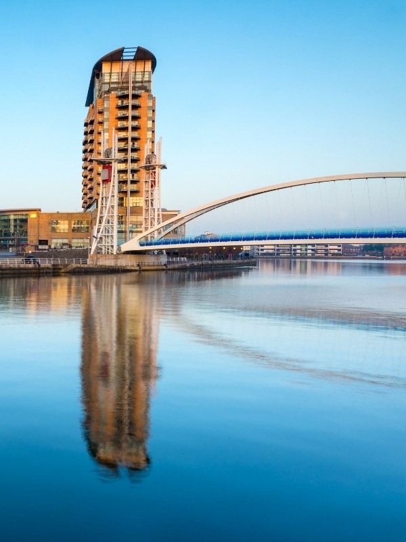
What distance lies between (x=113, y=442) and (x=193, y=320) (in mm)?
18905

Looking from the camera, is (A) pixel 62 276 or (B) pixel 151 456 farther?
(A) pixel 62 276

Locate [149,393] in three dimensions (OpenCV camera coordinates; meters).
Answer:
(-1.22, 2.79, 12.79)

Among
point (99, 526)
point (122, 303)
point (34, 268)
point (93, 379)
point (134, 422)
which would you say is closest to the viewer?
point (99, 526)

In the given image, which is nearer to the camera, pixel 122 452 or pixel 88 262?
pixel 122 452

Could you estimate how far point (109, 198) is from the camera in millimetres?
78250

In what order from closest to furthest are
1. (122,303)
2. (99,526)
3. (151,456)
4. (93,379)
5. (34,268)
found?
(99,526)
(151,456)
(93,379)
(122,303)
(34,268)

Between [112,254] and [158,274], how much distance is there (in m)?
8.40

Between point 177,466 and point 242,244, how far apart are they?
65.6 meters

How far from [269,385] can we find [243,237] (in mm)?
61495

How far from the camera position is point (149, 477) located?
26.7 feet

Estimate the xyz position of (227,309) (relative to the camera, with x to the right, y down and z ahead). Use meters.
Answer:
(1.52, 2.35, 34.53)

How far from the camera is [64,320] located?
2620 centimetres

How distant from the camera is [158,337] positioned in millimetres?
21797

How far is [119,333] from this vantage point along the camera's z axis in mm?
22094

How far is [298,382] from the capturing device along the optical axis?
1448cm

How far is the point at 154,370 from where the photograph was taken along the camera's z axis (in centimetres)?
1541

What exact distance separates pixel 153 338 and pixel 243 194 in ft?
185

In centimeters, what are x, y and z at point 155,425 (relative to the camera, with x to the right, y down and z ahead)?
(-87, 287, 1045)

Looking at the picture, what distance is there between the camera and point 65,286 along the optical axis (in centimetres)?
4753

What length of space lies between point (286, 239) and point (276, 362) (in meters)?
51.7

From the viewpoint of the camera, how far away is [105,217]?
78.0m

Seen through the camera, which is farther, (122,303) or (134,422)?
(122,303)
